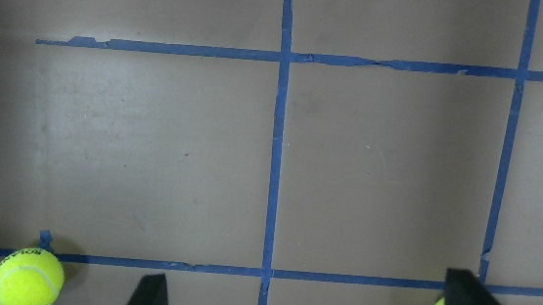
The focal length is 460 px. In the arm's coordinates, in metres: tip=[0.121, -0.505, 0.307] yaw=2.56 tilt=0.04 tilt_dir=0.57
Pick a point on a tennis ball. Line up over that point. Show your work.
Tennis ball: pixel (26, 280)
Going straight down, the gripper lands at: (286, 129)
Gap right in the image ≈ -0.259 m
Gap up in the image ≈ -0.138 m
Image right, in the arm's axes = (cos(yaw), sin(yaw)) = (cos(2.56), sin(2.56)) = (-0.836, 0.549)
Image up, in the arm's axes = (-sin(yaw), cos(yaw)) = (-0.549, -0.836)
Move = gap right · image right + gap up · image up = -0.259 · (-0.836, 0.549) + (-0.138) · (-0.549, -0.836) = (0.292, -0.027) m
New position = tip + move = (0.121, -0.505) + (0.292, -0.027) = (0.413, -0.532) m
Distance to move = √(0.292² + (-0.027)²) = 0.293 m
Lined up already (within 0.02 m)? 0.293 ≥ 0.02, so no
